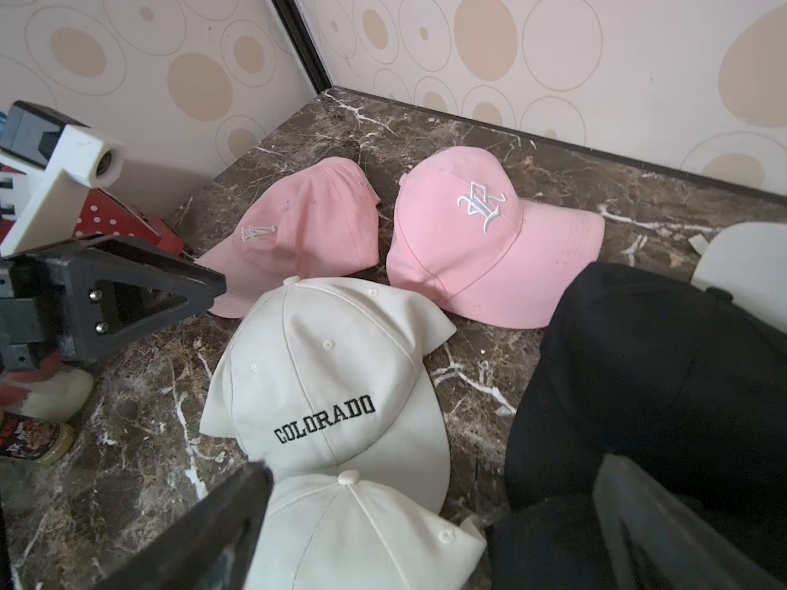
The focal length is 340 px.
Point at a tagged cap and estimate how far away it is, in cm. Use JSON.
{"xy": [323, 399], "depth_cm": 26.4}
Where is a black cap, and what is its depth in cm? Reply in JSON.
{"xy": [668, 381], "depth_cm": 20.7}
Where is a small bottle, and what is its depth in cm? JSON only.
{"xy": [33, 445], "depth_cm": 35.8}
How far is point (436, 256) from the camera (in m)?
0.338
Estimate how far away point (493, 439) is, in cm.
29.1
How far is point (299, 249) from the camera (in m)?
0.398
